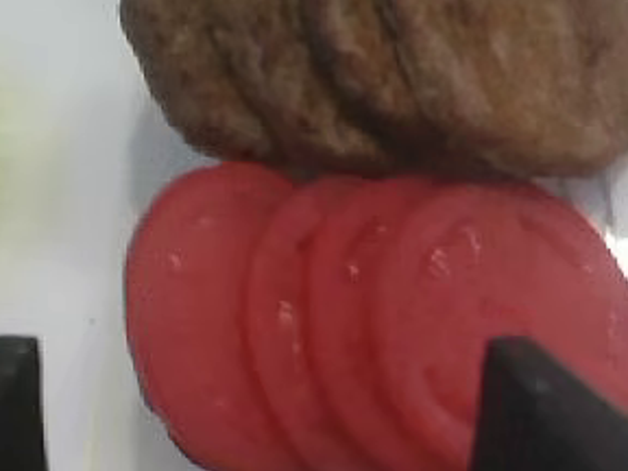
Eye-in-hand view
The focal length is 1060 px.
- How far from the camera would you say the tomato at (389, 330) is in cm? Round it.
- 28cm.
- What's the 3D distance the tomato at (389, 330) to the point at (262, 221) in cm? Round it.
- 4cm.
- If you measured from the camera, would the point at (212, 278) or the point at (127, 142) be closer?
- The point at (212, 278).
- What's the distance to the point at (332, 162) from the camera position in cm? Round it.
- 29cm.
